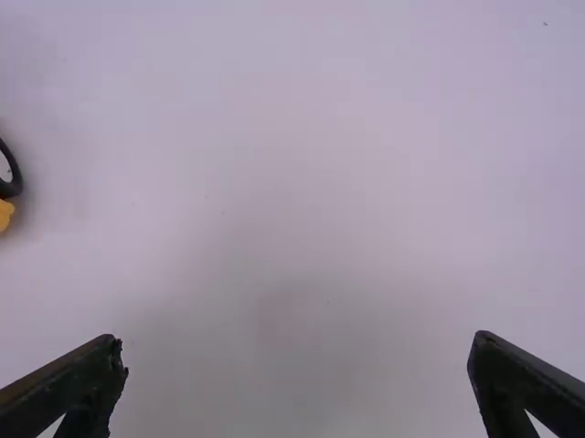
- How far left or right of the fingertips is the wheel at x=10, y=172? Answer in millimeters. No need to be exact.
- left 103 mm
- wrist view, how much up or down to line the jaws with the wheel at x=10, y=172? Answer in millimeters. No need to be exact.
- up 34 mm
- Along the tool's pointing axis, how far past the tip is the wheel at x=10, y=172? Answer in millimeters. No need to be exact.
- approx. 52 mm
